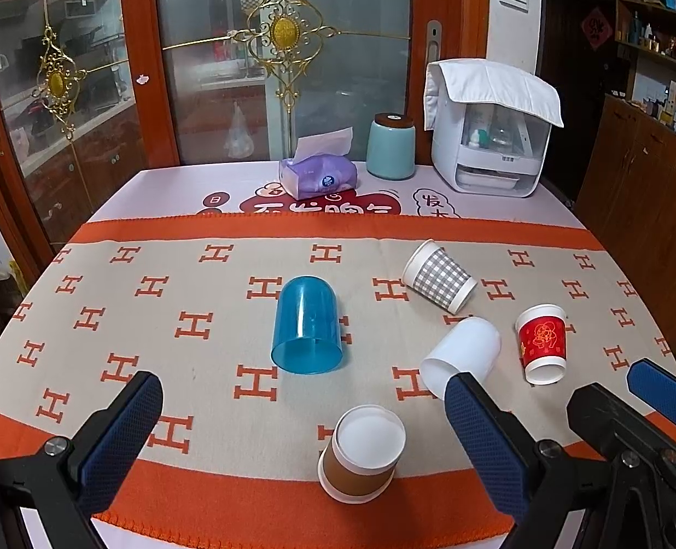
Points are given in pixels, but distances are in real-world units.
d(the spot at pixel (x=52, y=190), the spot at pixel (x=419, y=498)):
1.55 metres
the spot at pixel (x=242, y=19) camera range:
0.59 metres
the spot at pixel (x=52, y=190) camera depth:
0.99 metres
